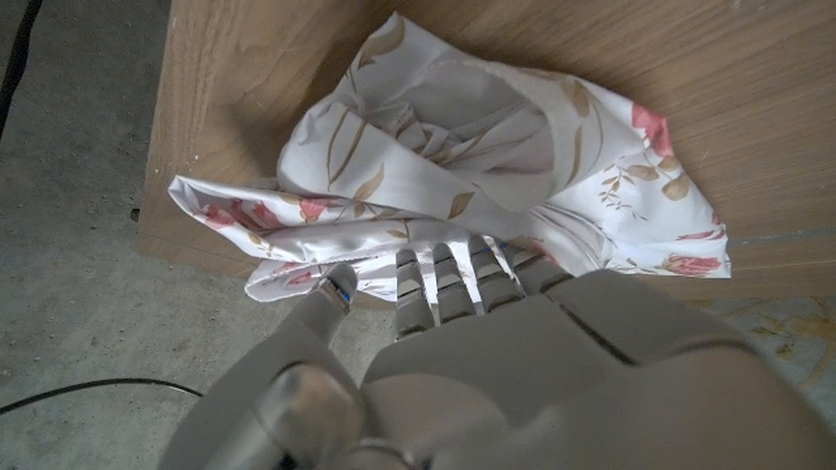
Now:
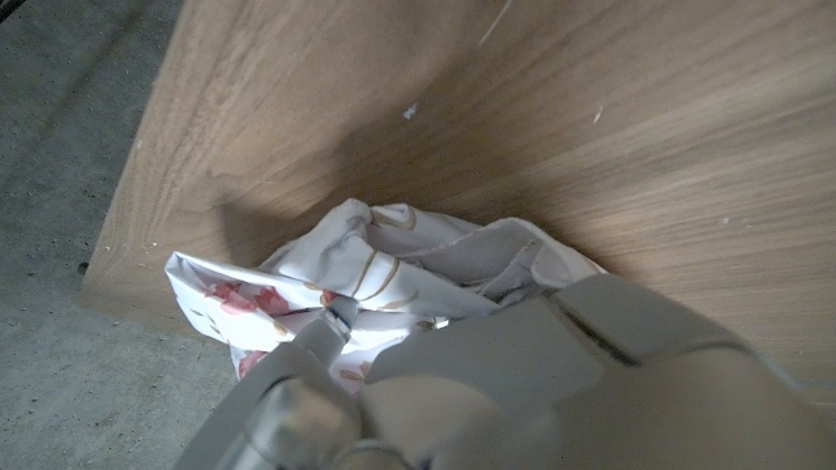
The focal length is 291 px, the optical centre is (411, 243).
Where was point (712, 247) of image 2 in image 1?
[725, 46]
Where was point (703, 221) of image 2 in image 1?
[715, 11]
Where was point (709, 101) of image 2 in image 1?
out of view
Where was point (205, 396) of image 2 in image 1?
[257, 326]
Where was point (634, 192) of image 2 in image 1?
out of view
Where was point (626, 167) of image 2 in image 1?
out of view
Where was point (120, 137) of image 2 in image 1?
[138, 92]
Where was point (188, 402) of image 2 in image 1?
[244, 332]
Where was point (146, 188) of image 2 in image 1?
[184, 81]
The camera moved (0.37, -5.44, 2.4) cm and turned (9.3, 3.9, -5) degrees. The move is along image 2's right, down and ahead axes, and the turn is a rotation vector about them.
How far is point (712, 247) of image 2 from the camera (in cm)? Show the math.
Match in image 1: (725, 46)
Lens distortion: small, but non-square pixels can throw off triangulation
Depth by eye ≈ 14.7 cm
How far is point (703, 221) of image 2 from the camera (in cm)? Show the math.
Match in image 1: (715, 11)
Lens distortion: small, but non-square pixels can throw off triangulation
Depth by eye ≈ 13.6 cm
